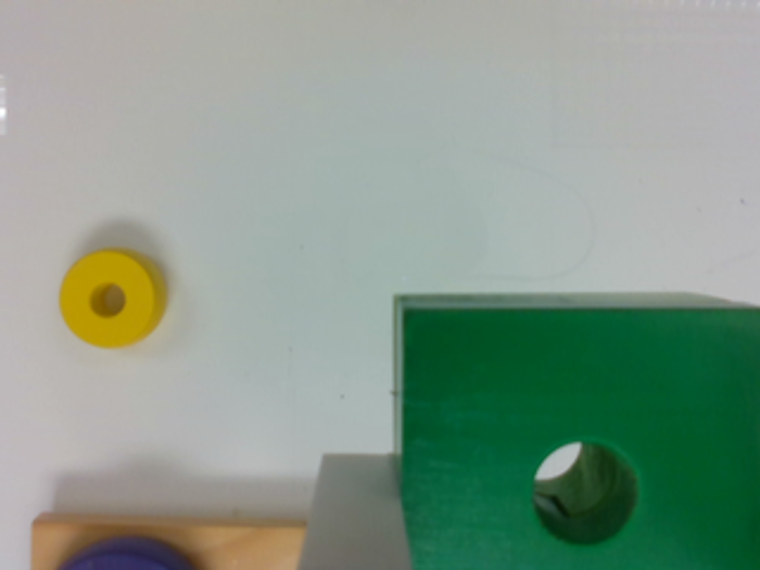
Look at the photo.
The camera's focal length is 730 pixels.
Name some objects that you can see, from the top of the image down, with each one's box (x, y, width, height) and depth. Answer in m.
- yellow ring: [59, 249, 107, 98], 0.344 m
- wooden board: [31, 513, 275, 57], 0.342 m

